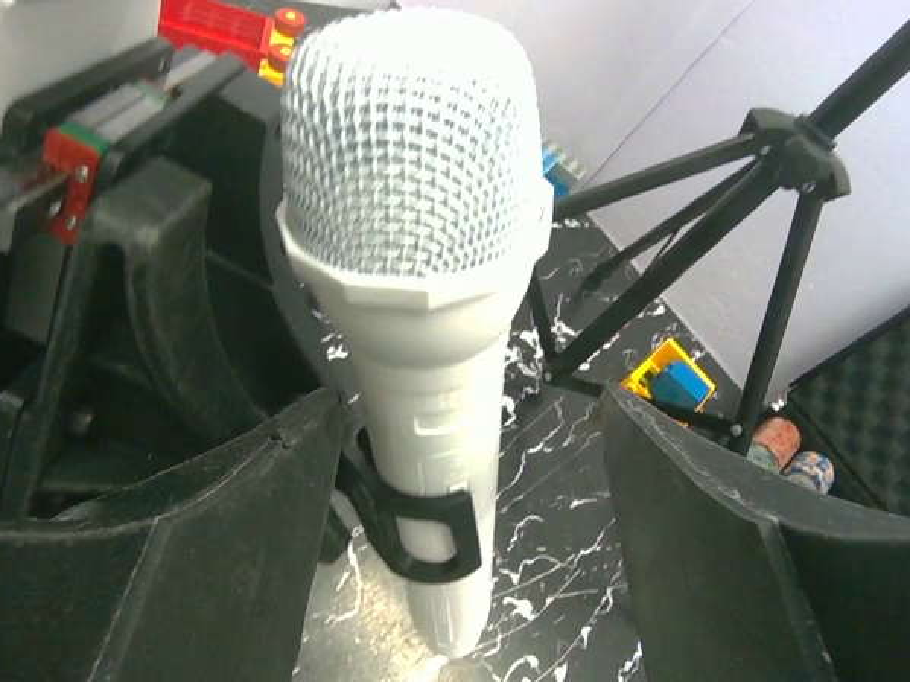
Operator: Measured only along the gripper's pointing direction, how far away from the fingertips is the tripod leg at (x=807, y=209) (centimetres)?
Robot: 17.9 cm
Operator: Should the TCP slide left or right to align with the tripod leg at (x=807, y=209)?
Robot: right
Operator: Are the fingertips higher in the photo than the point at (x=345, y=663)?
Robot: yes
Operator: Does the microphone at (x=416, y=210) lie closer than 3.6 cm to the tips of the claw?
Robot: no
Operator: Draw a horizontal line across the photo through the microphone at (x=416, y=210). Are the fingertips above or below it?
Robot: below
